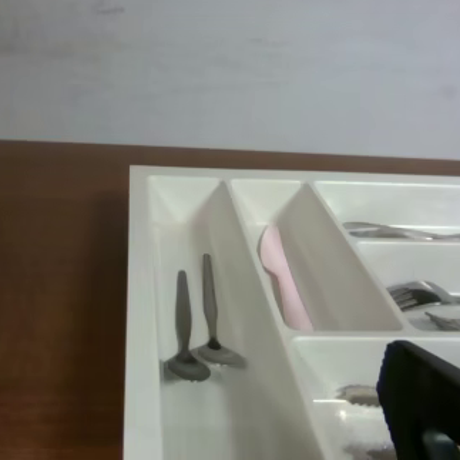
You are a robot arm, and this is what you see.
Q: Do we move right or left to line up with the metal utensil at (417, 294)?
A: Right
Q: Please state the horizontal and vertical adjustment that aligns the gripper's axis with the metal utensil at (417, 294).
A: Right by 20cm; down by 15cm
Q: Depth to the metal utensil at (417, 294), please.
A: ~37cm
